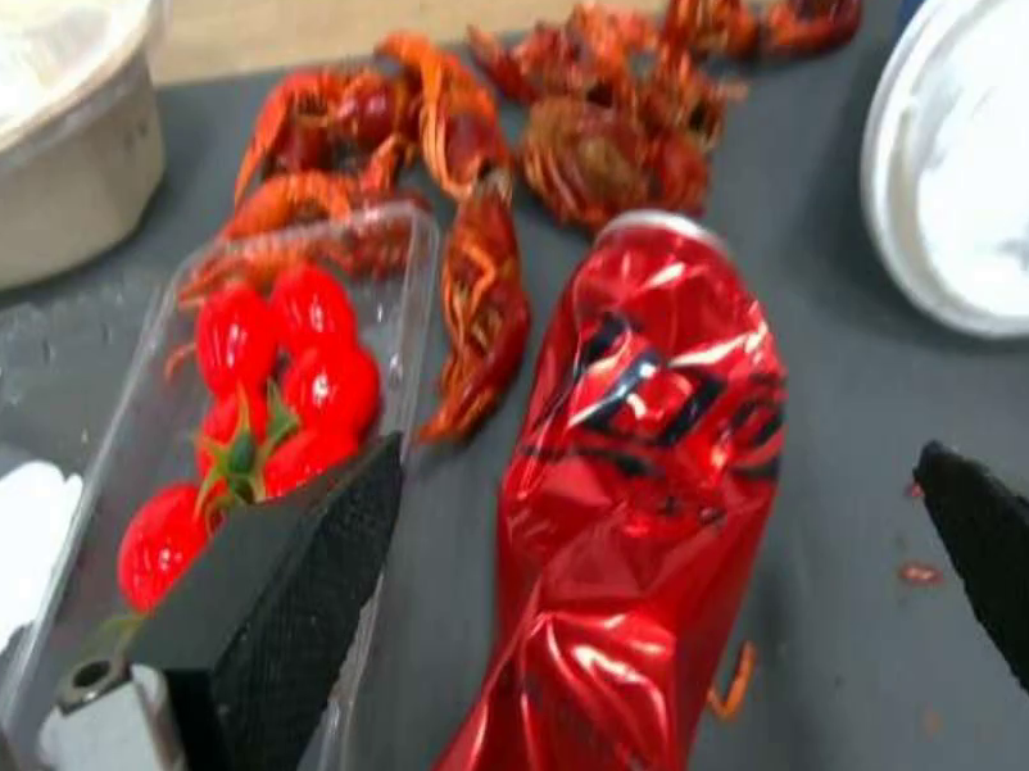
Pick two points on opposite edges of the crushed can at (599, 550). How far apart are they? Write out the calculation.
Physical size: about 6.1 cm
Edge pixels: (498, 520), (743, 594)
Size in pixels = sqrt((743 - 498)^2 + (594 - 520)^2) = 256 px
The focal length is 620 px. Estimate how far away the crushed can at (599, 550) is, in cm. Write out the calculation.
Depth = focal length * physical size / size in pixels = 620 * 6.1 / 256 = 14.8 cm
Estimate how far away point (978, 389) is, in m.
0.19
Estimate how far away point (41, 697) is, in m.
0.18
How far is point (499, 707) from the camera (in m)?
0.12
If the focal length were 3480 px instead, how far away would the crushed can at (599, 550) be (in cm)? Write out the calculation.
Depth = focal length * physical size / size in pixels = 3480 * 6.1 / 256 = 82.9 cm
